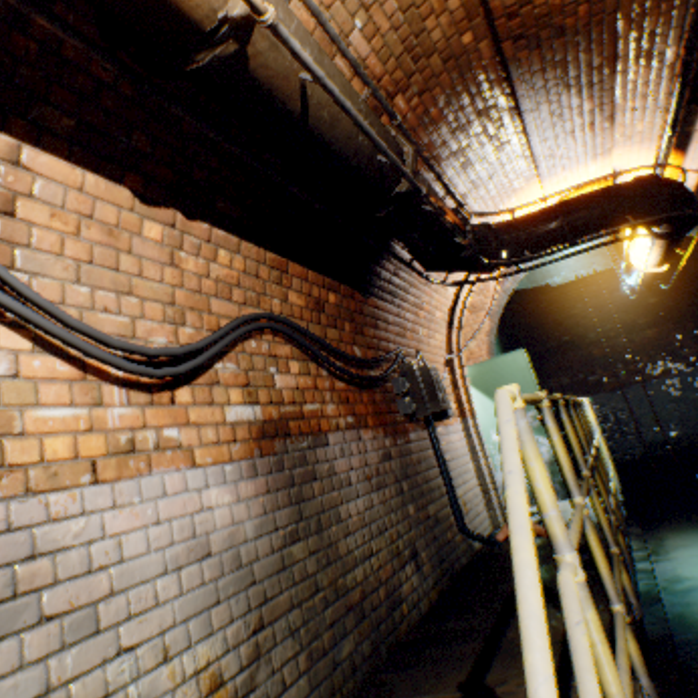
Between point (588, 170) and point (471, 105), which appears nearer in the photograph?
point (471, 105)

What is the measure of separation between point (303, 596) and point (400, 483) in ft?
6.99

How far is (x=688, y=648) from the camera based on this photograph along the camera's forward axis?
6.14 m

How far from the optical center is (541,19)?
455 centimetres

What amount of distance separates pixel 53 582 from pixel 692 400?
15.7 m

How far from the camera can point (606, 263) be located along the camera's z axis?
30153mm

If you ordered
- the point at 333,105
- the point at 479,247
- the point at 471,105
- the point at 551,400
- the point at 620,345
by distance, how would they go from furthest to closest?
the point at 620,345 > the point at 479,247 > the point at 471,105 > the point at 551,400 > the point at 333,105

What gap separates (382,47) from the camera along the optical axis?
4.09 meters

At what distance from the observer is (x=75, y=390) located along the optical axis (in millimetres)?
2248

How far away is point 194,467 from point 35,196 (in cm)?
133

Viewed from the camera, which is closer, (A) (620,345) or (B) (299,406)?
(B) (299,406)

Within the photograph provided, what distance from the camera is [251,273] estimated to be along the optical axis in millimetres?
3693

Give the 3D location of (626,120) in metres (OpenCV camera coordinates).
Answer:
(2.89, -2.44, 6.98)

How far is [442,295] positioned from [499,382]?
232 centimetres

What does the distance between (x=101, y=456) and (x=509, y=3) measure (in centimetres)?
387

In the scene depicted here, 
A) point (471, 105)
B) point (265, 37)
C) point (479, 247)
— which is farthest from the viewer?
point (479, 247)

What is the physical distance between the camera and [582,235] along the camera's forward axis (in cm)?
629

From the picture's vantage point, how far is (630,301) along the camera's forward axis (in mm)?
15812

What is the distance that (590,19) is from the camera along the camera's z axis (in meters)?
4.75

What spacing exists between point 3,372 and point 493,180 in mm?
6329

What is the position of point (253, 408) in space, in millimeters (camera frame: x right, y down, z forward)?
(-526, 307, 3461)

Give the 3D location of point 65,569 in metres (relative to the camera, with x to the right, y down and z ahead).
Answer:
(-0.91, 0.70, 2.03)
